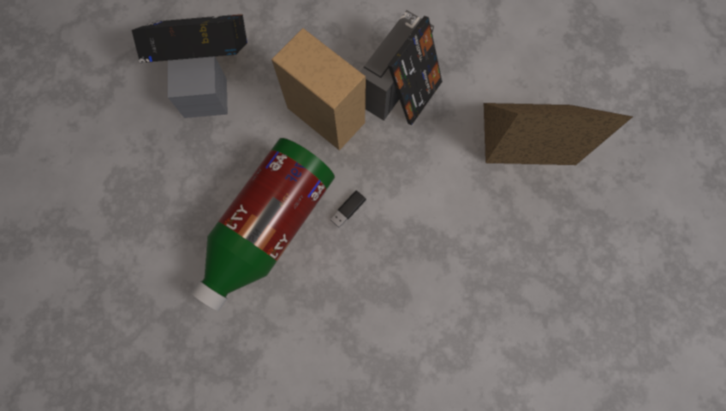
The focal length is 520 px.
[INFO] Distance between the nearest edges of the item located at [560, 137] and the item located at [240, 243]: 0.155 metres
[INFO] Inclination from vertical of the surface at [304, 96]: 0°
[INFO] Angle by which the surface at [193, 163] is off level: 0°
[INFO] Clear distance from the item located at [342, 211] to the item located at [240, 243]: 0.022 metres
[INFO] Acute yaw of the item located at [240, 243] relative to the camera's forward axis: 34°
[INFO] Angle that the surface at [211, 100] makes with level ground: 90°
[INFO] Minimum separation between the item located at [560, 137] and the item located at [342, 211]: 0.129 metres
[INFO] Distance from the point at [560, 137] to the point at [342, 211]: 0.213 metres
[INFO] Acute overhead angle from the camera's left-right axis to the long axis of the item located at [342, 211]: 48°
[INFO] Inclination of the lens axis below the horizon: 75°
